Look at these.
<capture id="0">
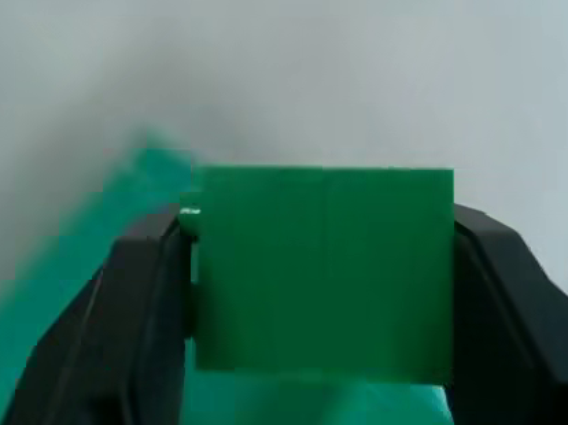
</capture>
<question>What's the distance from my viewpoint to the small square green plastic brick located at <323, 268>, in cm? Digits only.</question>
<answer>8.3</answer>
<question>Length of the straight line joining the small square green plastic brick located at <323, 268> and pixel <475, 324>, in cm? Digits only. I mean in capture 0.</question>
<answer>2.3</answer>
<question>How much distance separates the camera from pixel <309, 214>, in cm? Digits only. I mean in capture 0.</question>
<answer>8.4</answer>
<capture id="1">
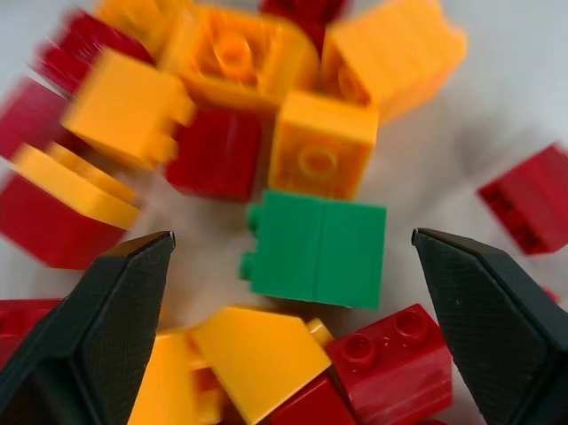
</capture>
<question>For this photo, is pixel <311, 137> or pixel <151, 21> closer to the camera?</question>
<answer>pixel <311, 137></answer>
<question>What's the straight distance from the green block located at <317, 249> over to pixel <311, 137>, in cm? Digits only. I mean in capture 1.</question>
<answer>3.4</answer>
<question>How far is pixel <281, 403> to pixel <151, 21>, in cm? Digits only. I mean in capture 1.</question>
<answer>14.1</answer>
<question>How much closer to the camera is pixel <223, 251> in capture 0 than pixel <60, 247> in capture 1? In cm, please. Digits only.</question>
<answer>2.3</answer>
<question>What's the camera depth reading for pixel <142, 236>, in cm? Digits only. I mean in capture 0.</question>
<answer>8.1</answer>
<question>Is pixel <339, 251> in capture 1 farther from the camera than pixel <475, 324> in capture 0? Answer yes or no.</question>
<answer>yes</answer>
